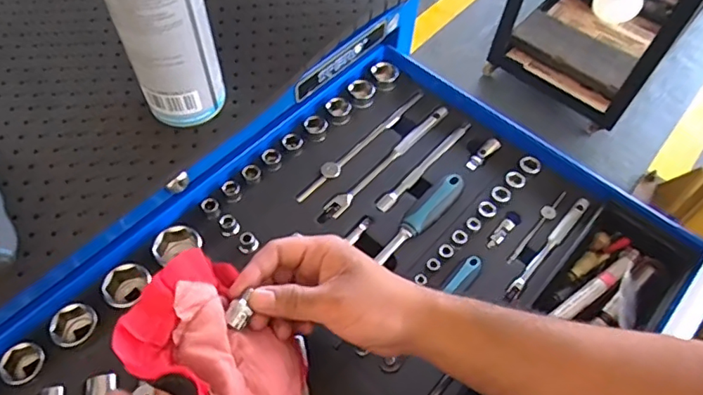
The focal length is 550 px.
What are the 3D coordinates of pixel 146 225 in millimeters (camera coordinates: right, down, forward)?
(-187, 26, 499)

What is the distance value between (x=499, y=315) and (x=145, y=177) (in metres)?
0.29

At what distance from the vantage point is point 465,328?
376mm

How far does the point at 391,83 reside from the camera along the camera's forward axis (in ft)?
2.01

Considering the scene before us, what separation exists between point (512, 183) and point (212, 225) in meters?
0.29

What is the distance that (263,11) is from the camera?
1.743 ft

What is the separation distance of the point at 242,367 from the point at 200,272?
7.0 centimetres

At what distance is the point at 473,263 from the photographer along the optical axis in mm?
494

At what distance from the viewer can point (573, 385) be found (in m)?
0.36

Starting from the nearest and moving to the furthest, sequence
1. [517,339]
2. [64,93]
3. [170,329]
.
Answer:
[170,329]
[517,339]
[64,93]

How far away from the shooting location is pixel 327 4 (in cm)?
53.4

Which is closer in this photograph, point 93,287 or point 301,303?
point 301,303

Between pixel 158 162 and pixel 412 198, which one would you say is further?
pixel 412 198

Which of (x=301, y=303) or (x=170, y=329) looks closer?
(x=170, y=329)

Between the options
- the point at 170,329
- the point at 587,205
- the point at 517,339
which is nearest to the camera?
the point at 170,329

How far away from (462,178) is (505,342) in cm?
20.8

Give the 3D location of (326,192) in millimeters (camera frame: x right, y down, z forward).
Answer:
(-24, -4, 534)

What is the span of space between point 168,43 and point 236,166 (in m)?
0.17

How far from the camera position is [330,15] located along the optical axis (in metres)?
0.52

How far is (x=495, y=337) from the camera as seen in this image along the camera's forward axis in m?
0.37

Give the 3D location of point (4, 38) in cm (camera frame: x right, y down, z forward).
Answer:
(-33.8, -15.5, 53.1)

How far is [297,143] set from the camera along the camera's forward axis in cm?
56.2

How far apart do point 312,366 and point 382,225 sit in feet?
0.48
